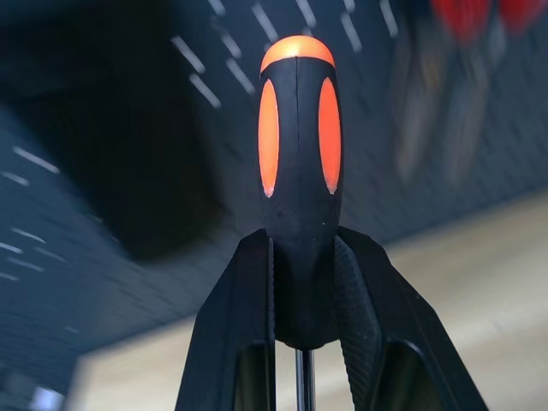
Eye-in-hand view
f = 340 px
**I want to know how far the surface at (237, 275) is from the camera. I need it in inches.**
about 2.9 inches

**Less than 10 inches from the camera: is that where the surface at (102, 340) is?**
no

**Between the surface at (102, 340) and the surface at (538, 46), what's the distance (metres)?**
about 0.455 metres

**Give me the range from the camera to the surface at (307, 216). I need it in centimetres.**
about 8.3 centimetres

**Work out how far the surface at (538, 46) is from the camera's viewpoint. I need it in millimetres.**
about 220 millimetres

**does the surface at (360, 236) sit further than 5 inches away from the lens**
no

